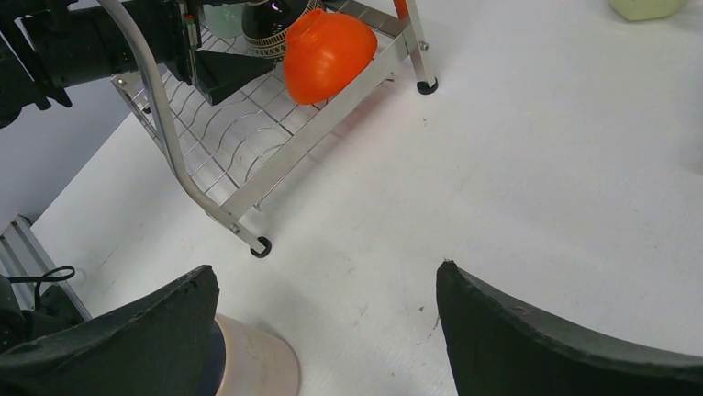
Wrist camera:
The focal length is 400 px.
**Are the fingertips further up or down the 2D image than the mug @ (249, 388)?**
up

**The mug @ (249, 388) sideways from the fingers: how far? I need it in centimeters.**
5.5 left

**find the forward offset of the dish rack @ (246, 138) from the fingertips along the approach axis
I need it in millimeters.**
286

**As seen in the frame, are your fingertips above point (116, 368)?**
yes

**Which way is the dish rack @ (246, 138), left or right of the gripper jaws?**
left

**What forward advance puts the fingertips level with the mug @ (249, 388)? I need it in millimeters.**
6

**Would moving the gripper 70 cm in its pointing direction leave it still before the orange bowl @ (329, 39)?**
no

